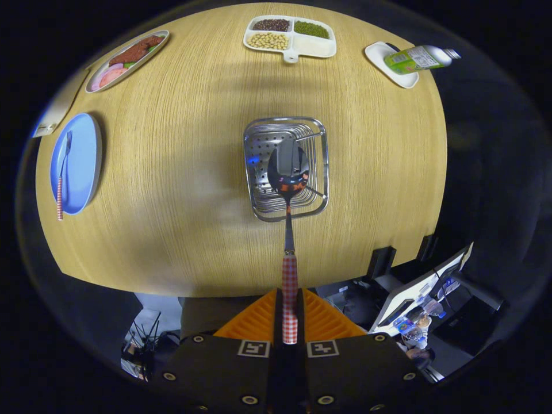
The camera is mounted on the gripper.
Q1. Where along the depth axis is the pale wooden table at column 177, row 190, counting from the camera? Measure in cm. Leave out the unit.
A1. 23.8

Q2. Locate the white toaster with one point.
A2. not in this picture

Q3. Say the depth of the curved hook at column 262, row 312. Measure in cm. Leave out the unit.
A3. not in frame

